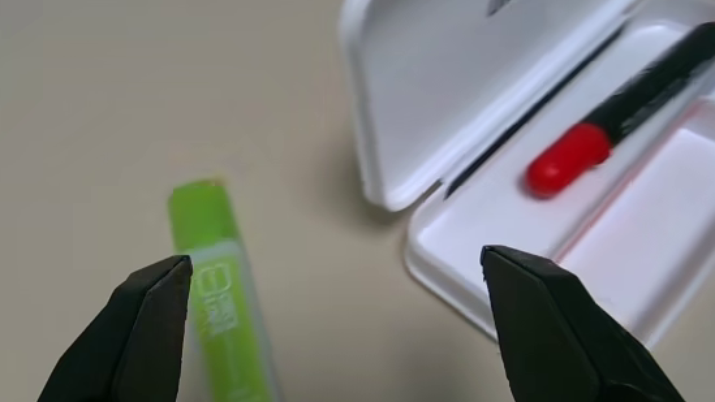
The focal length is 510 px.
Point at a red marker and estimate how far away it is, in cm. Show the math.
Location: (589, 143)
Endpoints: (613, 95), (638, 126)
Apparent size = √((638 − 613)² + (126 − 95)²) = 40 px
Real size ≈ 1.6 cm
Distance = focal length × real size / apparent size = 510 × 1.6 / 40 = 20.4 cm
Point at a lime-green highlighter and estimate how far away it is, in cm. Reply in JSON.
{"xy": [224, 312], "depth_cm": 17.8}
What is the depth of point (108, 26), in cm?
29.2
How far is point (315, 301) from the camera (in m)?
0.189
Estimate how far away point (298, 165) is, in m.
0.223
